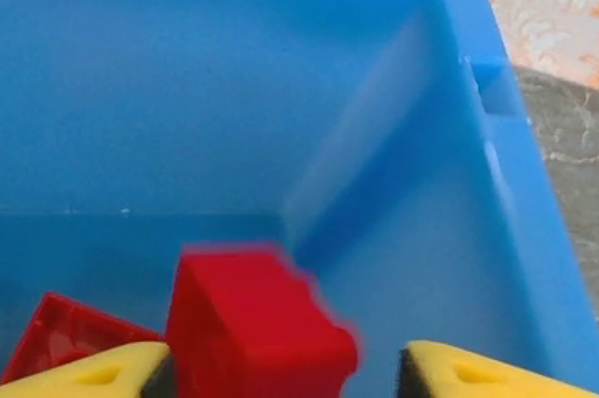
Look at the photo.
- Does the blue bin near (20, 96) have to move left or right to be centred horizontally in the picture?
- Right
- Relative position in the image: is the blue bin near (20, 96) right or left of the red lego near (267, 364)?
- Left
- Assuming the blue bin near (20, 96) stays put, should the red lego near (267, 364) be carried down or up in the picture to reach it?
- Up
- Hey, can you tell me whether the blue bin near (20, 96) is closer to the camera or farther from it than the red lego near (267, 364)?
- Farther
